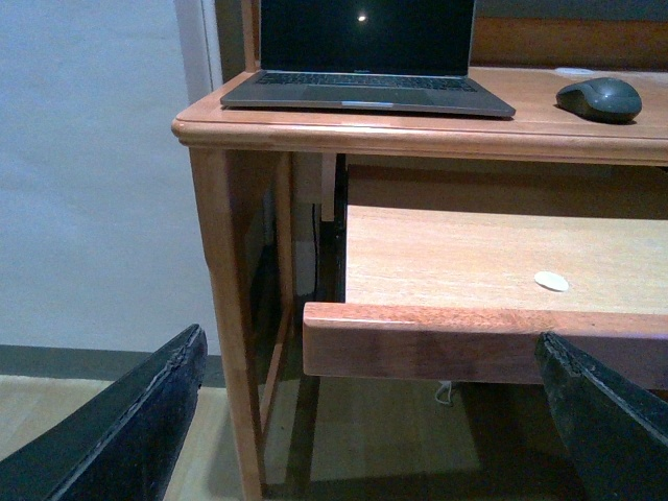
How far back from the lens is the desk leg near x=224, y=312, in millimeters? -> 509
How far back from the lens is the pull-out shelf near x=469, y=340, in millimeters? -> 246
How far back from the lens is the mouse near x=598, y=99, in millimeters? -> 409
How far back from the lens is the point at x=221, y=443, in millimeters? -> 909
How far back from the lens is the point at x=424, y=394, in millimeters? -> 1025
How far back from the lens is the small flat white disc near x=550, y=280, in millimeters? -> 316
